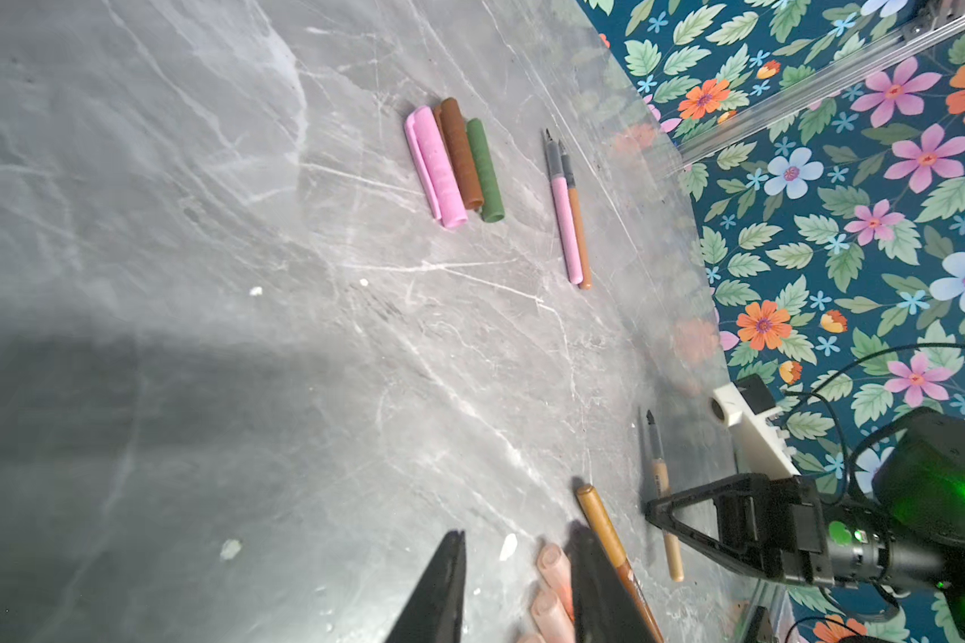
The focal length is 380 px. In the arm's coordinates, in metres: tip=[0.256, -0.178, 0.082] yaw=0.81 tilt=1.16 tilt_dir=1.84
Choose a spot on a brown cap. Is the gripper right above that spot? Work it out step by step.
Brown cap: pixel (591, 503)
Spot straight below the gripper: (361, 546)
Error right in the image ~ 0.144 m
Error up in the image ~ 0.017 m
Image right, in the arm's axes = (cos(yaw), sin(yaw)) = (cos(0.81), sin(0.81)) = (0.689, 0.724)
Image up, in the arm's axes = (-sin(yaw), cos(yaw)) = (-0.724, 0.689)
Move = error right * image right + error up * image up = 0.144 * (0.689, 0.724) + 0.017 * (-0.724, 0.689) = (0.087, 0.116) m
Target = tip + move = (0.256, -0.178) + (0.087, 0.116) = (0.343, -0.062) m
Distance to move = sqrt(0.087**2 + 0.116**2) = 0.145 m
Lined up (within 0.02 m)? 0.145 >= 0.02, so no
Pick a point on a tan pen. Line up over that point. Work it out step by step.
Tan pen: pixel (564, 158)
Spot straight below the gripper: (361, 546)
Error right in the image ~ 0.119 m
Error up in the image ~ 0.268 m
Image right, in the arm's axes = (cos(yaw), sin(yaw)) = (cos(0.81), sin(0.81)) = (0.689, 0.724)
Image up, in the arm's axes = (-sin(yaw), cos(yaw)) = (-0.724, 0.689)
Move = error right * image right + error up * image up = 0.119 * (0.689, 0.724) + 0.268 * (-0.724, 0.689) = (-0.112, 0.271) m
Target = tip + move = (0.256, -0.178) + (-0.112, 0.271) = (0.144, 0.093) m
Distance to move = sqrt((-0.112)**2 + 0.271**2) = 0.293 m
Lined up before the move (within 0.02 m)? 0.293 >= 0.02, so no
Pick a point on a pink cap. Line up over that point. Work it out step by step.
Pink cap: pixel (421, 127)
Spot straight below the gripper: (361, 546)
Error right in the image ~ -0.012 m (as if seen from straight overhead; perspective puts the point's pixel right of the landing spot)
Error up in the image ~ 0.178 m
Image right, in the arm's axes = (cos(yaw), sin(yaw)) = (cos(0.81), sin(0.81)) = (0.689, 0.724)
Image up, in the arm's axes = (-sin(yaw), cos(yaw)) = (-0.724, 0.689)
Move = error right * image right + error up * image up = -0.012 * (0.689, 0.724) + 0.178 * (-0.724, 0.689) = (-0.137, 0.114) m
Target = tip + move = (0.256, -0.178) + (-0.137, 0.114) = (0.119, -0.064) m
Distance to move = sqrt((-0.137)**2 + 0.114**2) = 0.178 m
Lined up before the move (within 0.02 m)? 0.178 >= 0.02, so no
